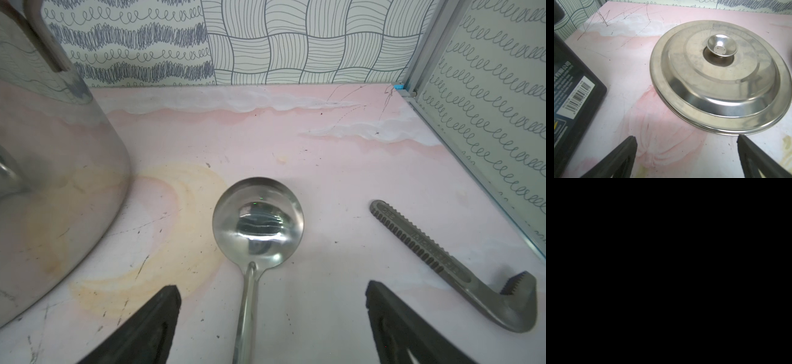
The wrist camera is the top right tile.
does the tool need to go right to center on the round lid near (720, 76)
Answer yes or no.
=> yes
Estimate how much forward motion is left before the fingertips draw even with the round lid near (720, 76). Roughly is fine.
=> Roughly 9 cm.
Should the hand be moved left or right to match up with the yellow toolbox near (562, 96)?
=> Left, as far as I can tell.
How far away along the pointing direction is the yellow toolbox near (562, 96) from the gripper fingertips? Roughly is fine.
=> 2 cm or so.
